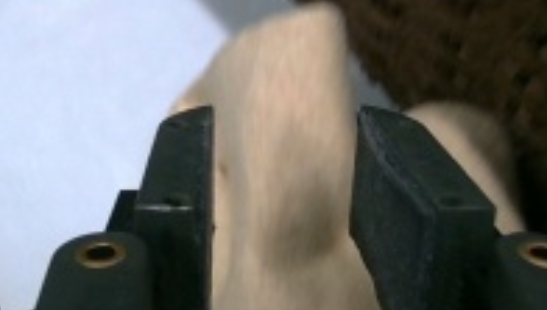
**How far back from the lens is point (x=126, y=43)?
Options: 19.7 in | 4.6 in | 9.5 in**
9.5 in

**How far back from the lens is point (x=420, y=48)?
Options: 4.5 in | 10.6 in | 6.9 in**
6.9 in

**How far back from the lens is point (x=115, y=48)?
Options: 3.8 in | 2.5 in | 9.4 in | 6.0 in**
9.4 in

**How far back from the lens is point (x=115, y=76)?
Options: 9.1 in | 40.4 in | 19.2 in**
9.1 in

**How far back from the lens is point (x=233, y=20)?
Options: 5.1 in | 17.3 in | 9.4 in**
9.4 in

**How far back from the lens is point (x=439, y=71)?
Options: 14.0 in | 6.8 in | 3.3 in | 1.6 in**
6.8 in

